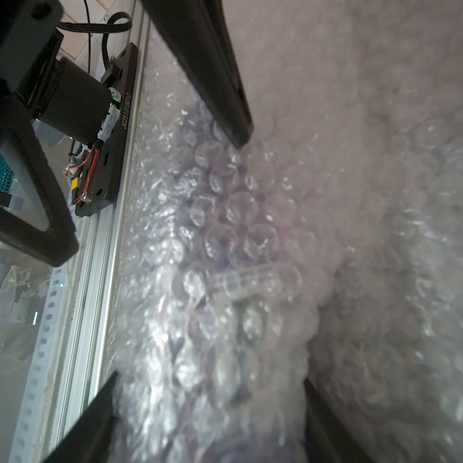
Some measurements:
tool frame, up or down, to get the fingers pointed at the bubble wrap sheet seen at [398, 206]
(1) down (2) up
(2)
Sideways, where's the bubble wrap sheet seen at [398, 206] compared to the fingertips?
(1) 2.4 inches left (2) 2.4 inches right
(2)
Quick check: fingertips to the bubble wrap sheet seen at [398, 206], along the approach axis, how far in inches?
0.7 inches
